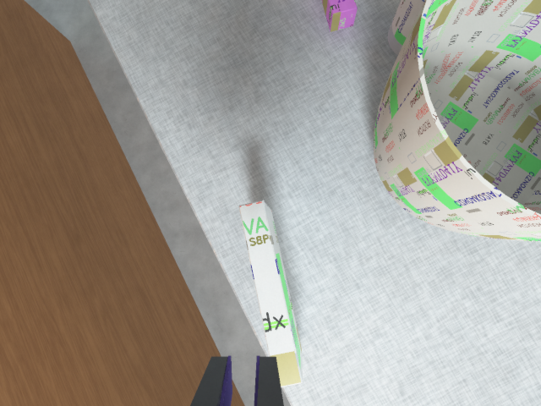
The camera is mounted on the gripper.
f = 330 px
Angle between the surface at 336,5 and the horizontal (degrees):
0
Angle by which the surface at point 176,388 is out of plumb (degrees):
0
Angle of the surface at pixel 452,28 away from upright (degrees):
5
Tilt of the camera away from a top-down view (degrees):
9
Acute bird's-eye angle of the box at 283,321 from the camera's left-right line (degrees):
78
